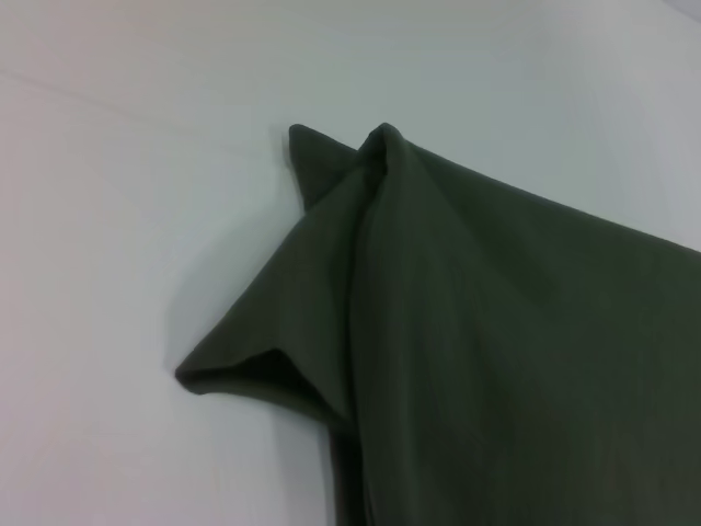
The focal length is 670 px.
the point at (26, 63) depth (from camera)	0.260m
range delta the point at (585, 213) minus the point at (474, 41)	-0.103m
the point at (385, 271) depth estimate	0.257m
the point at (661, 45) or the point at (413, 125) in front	The point at (413, 125)
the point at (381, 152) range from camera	0.301m
